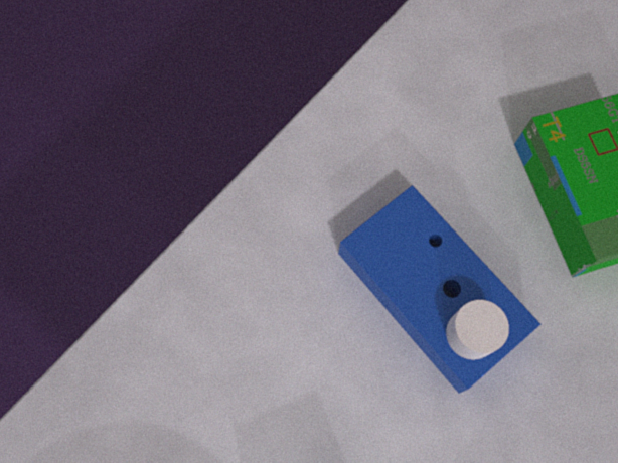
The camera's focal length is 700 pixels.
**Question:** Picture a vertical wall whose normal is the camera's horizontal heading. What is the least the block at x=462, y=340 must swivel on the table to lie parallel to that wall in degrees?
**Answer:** 51

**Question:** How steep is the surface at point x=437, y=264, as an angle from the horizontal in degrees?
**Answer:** 0

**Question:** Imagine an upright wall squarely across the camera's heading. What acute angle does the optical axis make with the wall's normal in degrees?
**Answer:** 72

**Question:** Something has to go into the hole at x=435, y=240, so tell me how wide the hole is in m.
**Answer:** 0.009

